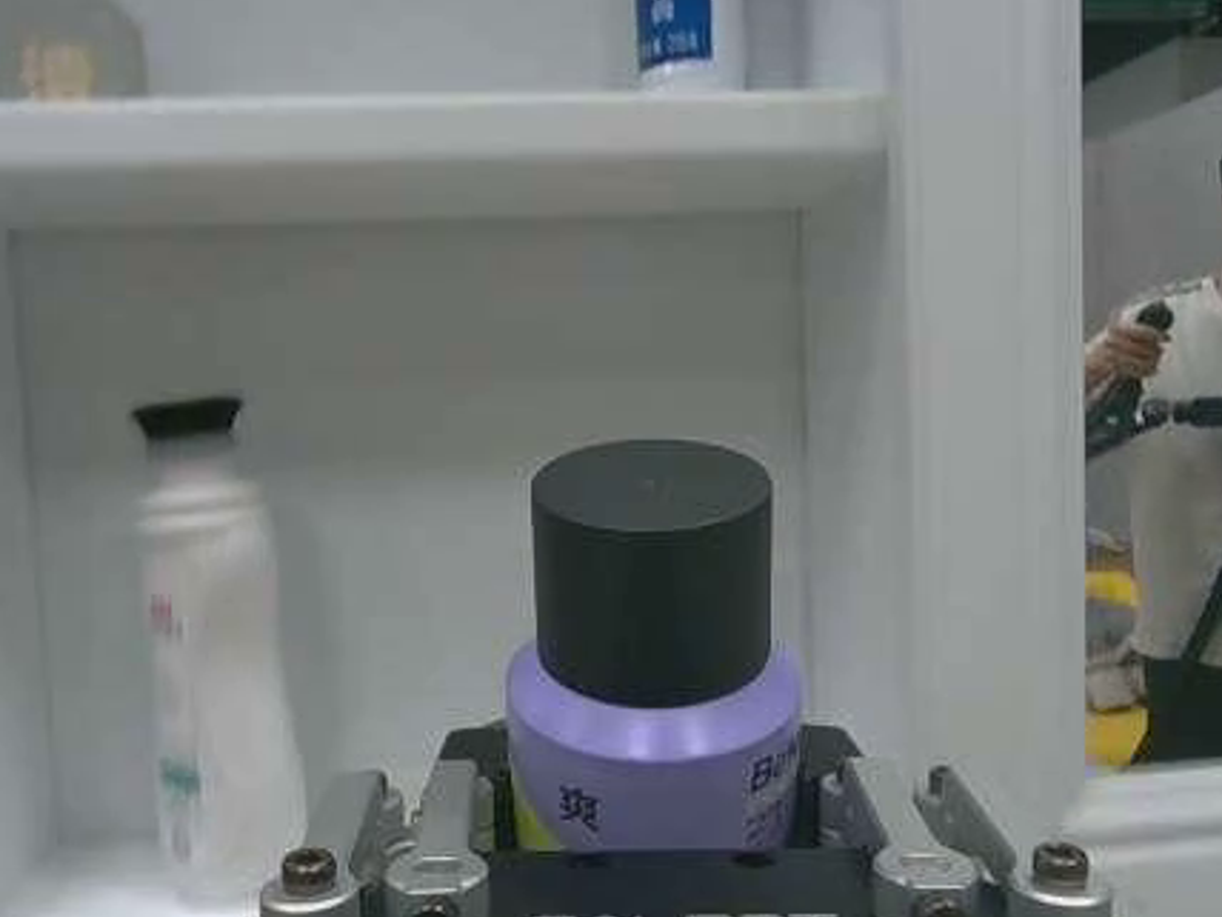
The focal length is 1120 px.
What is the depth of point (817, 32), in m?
0.349
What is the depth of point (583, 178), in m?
0.311
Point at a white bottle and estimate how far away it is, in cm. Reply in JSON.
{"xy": [229, 767], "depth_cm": 32.0}
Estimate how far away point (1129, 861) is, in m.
0.304
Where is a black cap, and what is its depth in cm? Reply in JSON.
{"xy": [178, 421], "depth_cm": 31.1}
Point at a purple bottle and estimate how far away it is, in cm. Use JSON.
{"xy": [655, 692], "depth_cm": 16.0}
